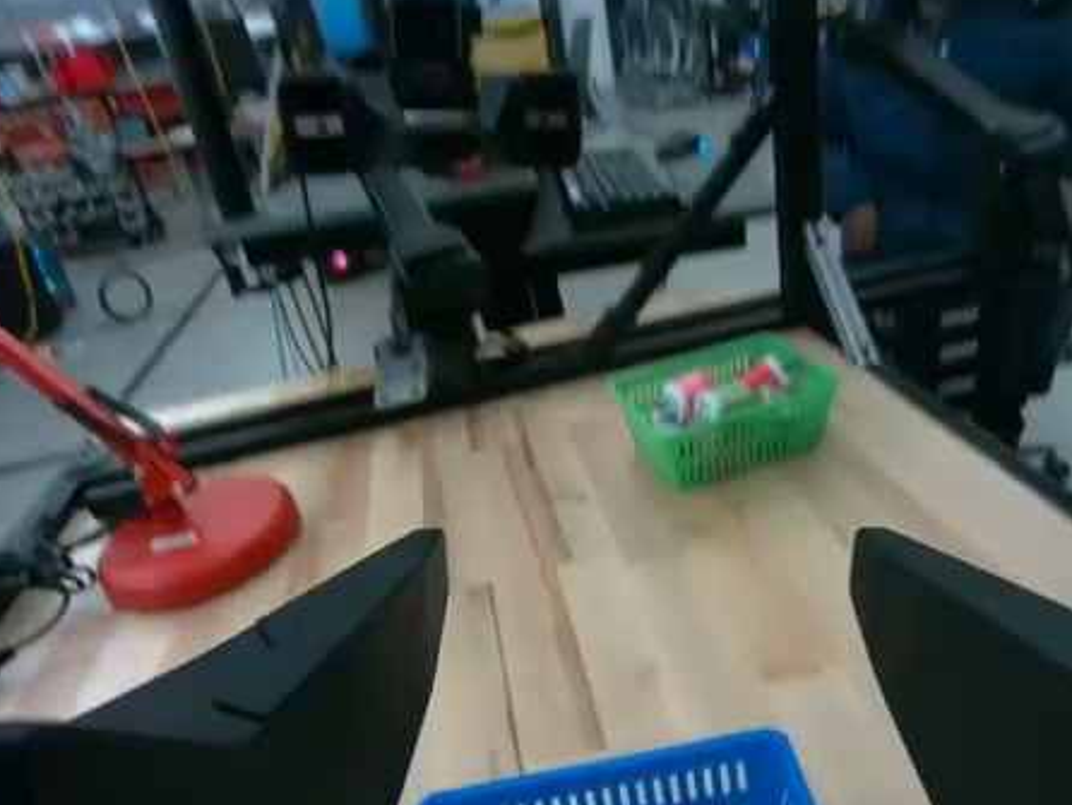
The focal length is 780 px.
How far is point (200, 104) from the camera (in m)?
1.018
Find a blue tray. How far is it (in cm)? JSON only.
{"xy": [717, 789], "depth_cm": 32.0}
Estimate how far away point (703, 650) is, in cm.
43.7
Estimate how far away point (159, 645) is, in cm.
51.8
